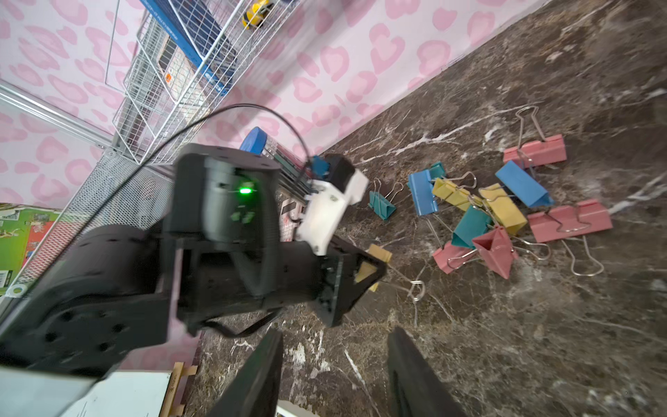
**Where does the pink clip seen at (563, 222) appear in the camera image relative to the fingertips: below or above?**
Above.

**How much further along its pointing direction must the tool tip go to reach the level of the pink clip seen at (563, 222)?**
4.9 inches.

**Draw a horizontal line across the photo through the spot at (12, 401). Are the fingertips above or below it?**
Above.

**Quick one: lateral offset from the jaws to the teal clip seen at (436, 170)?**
5.7 inches to the right.

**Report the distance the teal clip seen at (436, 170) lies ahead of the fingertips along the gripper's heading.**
9.9 inches.

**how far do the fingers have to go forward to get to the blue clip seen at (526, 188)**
6.2 inches.

